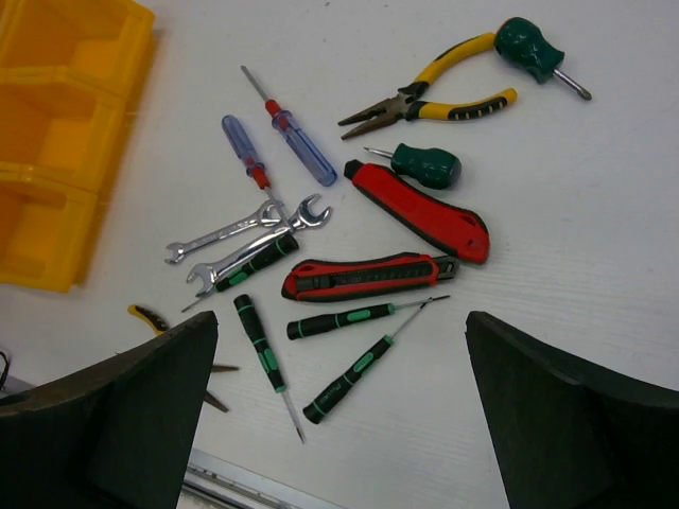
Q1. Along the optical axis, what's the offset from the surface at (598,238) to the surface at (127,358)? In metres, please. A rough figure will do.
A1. -0.22m

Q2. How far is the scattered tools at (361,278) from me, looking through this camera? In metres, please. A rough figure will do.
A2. 0.36m

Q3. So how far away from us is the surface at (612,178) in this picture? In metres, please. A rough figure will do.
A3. 0.32m

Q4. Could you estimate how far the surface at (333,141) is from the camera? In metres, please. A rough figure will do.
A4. 0.42m

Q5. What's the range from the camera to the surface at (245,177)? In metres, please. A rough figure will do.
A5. 0.45m

